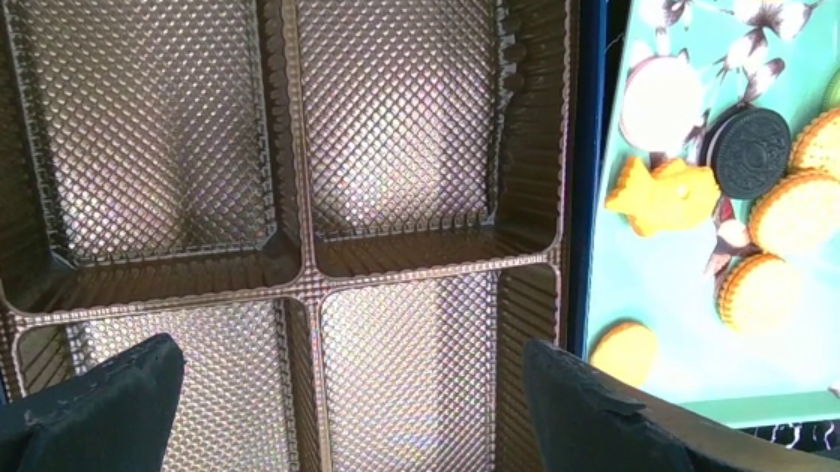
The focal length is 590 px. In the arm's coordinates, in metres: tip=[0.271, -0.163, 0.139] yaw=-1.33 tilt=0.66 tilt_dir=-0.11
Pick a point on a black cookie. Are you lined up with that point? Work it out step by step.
Black cookie: at (747, 144)
Going straight down, the gripper lands at: (311, 282)
Error right in the image: about 0.228 m
Error up in the image: about 0.049 m
Image right, in the arm's axes = (cos(yaw), sin(yaw)) = (cos(-1.33), sin(-1.33)) = (0.238, -0.971)
Image up, in the arm's axes = (-sin(yaw), cos(yaw)) = (0.971, 0.238)
Move = error right * image right + error up * image up = 0.228 * (0.238, -0.971) + 0.049 * (0.971, 0.238) = (0.102, -0.210) m
Goal = tip + move = (0.271, -0.163) + (0.102, -0.210) = (0.373, -0.373) m
Distance to move = sqrt(0.102^2 + (-0.210)^2) = 0.233 m
Lined up (within 0.02 m)? 0.233 >= 0.02, so no
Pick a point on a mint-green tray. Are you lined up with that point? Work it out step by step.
Mint-green tray: at (768, 54)
Going straight down, the gripper lands at: (311, 282)
Error right in the image: about 0.243 m
Error up in the image: about 0.093 m
Image right, in the arm's axes = (cos(yaw), sin(yaw)) = (cos(-1.33), sin(-1.33)) = (0.238, -0.971)
Image up, in the arm's axes = (-sin(yaw), cos(yaw)) = (0.971, 0.238)
Move = error right * image right + error up * image up = 0.243 * (0.238, -0.971) + 0.093 * (0.971, 0.238) = (0.148, -0.214) m
Goal = tip + move = (0.271, -0.163) + (0.148, -0.214) = (0.419, -0.377) m
Distance to move = sqrt(0.148^2 + (-0.214)^2) = 0.260 m
Lined up (within 0.02 m)? 0.260 >= 0.02, so no
